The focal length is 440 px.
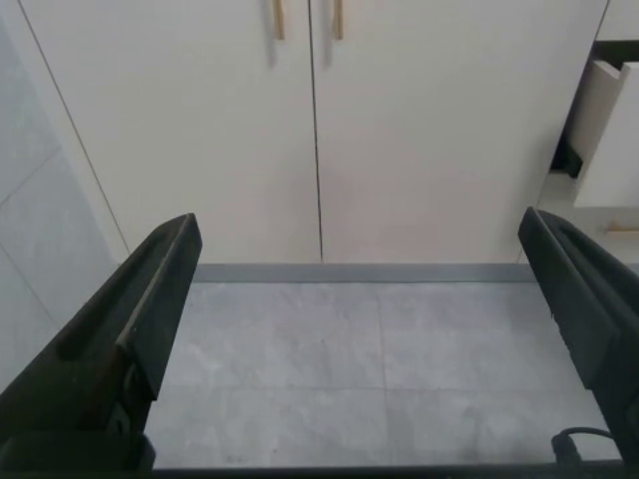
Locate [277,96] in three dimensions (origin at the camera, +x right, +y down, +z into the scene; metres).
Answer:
(-0.067, -0.225, 0.681)

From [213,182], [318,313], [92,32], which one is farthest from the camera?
[318,313]

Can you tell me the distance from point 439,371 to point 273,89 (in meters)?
0.601

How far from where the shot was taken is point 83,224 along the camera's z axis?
2.606 ft

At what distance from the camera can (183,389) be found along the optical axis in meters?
0.814

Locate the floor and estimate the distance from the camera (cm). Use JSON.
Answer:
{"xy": [345, 386], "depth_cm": 81.3}

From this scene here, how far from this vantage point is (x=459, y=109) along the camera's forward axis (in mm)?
688

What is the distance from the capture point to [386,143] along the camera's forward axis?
28.73 inches

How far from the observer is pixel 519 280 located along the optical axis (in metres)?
1.000

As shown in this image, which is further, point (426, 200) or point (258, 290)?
point (258, 290)

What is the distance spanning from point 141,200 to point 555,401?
855mm

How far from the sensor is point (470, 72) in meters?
0.648

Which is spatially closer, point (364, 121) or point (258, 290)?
point (364, 121)

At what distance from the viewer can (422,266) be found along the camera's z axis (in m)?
0.947

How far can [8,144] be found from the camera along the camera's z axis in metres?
0.619

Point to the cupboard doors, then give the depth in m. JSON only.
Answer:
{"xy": [172, 120], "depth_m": 0.707}

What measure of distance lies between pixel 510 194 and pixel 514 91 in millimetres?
203

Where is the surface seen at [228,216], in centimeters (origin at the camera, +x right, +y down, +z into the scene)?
(-17.7, -4.4, 83.8)

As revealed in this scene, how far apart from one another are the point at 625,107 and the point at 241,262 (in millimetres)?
719
